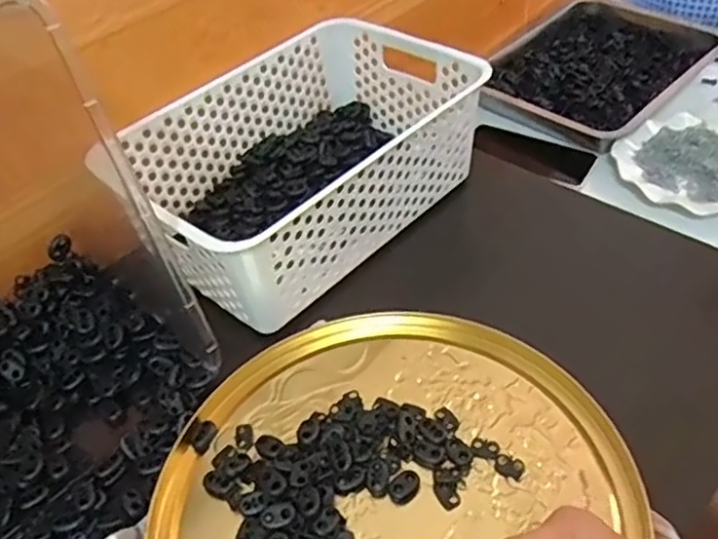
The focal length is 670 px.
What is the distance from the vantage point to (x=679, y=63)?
0.93 meters

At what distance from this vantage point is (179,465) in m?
0.46

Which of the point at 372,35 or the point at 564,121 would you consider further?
the point at 564,121

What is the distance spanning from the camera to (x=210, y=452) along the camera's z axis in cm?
46.3

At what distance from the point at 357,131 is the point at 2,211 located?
34.1 centimetres

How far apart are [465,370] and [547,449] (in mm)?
81

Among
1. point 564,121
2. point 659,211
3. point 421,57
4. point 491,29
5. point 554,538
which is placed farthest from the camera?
point 491,29

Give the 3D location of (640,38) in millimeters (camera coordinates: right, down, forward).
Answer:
(408, -334, 974)

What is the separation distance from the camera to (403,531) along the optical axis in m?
0.41

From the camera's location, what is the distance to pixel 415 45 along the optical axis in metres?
0.64

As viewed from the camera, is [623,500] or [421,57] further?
[421,57]

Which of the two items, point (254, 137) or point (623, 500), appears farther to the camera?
point (254, 137)

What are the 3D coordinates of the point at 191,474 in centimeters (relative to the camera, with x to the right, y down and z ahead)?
(-11.3, 13.8, 45.2)

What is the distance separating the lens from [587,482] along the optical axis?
0.42m

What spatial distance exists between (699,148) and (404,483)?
0.60 m

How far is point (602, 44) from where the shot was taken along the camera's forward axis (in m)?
1.00

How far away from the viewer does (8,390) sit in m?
0.49

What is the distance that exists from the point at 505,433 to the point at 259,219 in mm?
304

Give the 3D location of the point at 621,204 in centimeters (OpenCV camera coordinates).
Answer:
(30.2, -7.5, 77.5)

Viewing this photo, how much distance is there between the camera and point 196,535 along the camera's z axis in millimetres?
423

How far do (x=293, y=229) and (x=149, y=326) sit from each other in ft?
0.45

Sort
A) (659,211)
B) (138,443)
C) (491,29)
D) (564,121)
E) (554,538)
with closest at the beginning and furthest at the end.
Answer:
(554,538), (138,443), (659,211), (564,121), (491,29)

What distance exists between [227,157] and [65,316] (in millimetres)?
224
